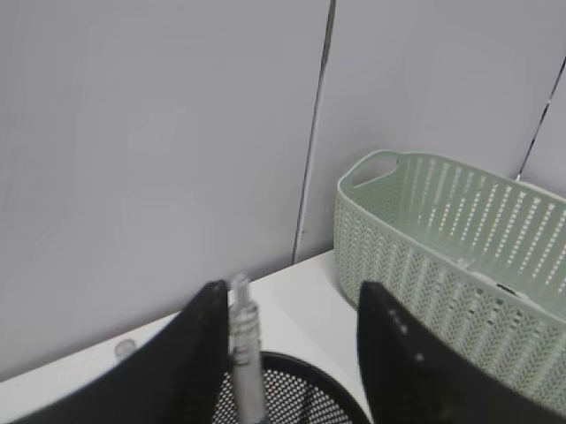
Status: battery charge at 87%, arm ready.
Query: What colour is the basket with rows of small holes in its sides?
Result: Pale green
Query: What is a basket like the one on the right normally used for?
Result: Storing or carrying things
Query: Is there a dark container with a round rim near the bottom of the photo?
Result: Yes, there is a dark container with a round rim near the bottom.
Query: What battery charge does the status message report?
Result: The battery charge is 87%.
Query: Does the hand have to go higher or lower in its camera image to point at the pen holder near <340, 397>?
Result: Down
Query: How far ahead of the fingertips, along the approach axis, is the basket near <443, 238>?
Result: 26.4 cm
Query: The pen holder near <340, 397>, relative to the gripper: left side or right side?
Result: Right
